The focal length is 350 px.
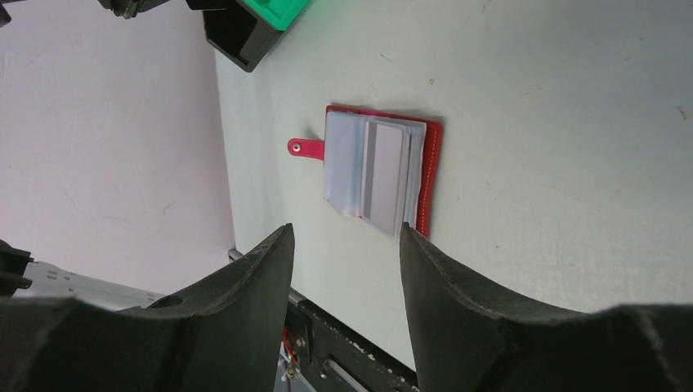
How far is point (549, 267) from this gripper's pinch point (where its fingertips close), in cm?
12.9

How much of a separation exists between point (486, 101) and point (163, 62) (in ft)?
2.284

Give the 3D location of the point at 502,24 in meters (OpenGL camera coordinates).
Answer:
(0.090, 0.101, -0.205)

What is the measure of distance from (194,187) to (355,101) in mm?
545

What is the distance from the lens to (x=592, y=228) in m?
0.179

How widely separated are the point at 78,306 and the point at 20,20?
31.84 inches

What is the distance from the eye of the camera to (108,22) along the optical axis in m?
0.645

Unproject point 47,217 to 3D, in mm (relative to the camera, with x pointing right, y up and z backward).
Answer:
(-538, -38, -621)

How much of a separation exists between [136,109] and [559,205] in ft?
2.437

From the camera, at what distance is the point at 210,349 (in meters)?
0.060

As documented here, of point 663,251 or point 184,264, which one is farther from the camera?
point 184,264

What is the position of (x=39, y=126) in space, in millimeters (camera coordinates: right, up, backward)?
(-537, 120, -603)

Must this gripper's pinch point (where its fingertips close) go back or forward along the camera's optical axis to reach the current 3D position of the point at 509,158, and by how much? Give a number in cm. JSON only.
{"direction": "forward", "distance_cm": 6.3}

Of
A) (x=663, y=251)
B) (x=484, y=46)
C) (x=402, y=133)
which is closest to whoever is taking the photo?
(x=663, y=251)

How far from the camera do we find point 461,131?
0.240 m

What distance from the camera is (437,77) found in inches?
9.84

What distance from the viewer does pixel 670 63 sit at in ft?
0.482

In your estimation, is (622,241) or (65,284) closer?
(622,241)

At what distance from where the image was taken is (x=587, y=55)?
17.1cm

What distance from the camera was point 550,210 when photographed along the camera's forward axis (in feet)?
0.643

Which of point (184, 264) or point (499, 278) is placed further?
point (184, 264)

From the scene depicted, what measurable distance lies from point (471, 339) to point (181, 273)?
0.808 metres

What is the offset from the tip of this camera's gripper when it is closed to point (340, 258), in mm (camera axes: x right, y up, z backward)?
(-9, -54, -249)

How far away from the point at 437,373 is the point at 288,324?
0.469 m

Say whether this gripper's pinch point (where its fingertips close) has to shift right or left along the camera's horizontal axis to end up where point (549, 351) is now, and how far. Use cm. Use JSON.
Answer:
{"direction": "right", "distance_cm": 2.8}

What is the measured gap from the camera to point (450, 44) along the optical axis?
23.7 cm

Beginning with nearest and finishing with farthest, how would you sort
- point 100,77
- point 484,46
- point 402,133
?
1. point 484,46
2. point 402,133
3. point 100,77
